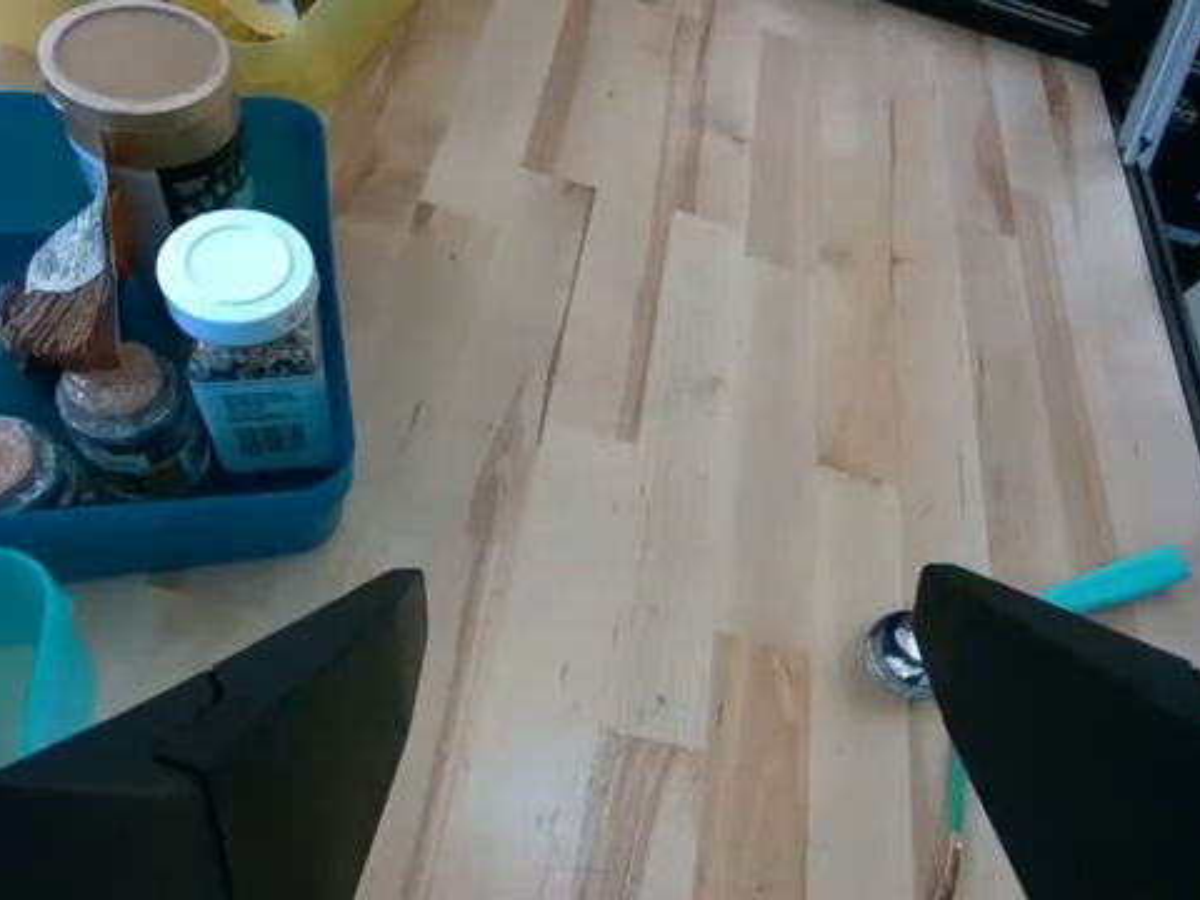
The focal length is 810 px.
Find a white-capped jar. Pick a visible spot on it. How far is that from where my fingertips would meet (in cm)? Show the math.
Where the fingertips would meet: pixel (674, 598), depth ≈ 11.0 cm
White-capped jar: pixel (238, 278), depth ≈ 24.1 cm
Ahead = object depth - fingertip depth = 24.1 - 11.0 = 13.1 cm
Right of the fingertips ≈ -11.8 cm
Down from the fingertips ≈ -7.3 cm
Distance = sqrt(ahead^2 + right^2 + down^2) = sqrt(13.1^2 + (-11.8)^2 + (-7.3)^2) = 19.1 cm
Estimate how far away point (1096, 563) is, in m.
0.400
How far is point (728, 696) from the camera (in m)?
0.327
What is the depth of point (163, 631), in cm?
29.2
